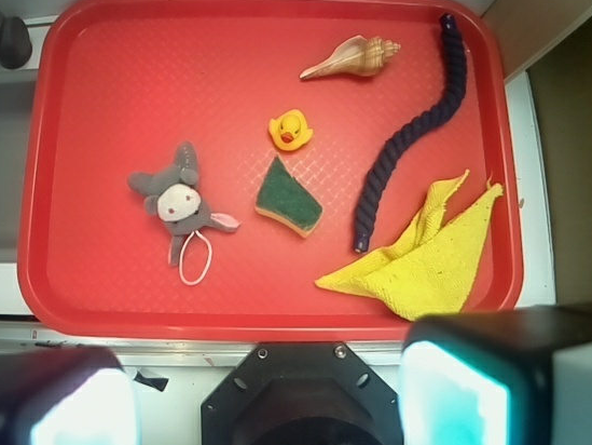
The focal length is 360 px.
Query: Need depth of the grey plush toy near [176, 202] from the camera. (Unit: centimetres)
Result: about 25.3 cm
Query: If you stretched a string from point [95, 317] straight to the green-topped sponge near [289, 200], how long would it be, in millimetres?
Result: about 183 mm
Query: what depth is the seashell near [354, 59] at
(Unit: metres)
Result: about 0.305 m
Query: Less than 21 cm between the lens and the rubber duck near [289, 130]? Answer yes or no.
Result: no
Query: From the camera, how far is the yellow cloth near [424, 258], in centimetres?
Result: about 27.6 cm
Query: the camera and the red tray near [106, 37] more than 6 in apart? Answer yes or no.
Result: yes
